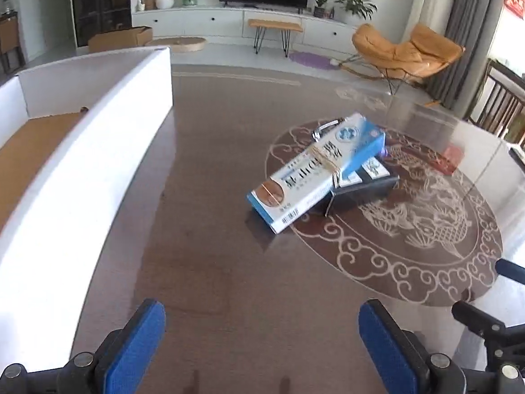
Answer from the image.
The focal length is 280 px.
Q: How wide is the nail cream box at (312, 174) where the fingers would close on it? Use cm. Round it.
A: 5 centimeters
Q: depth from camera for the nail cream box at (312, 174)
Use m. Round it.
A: 0.29 meters
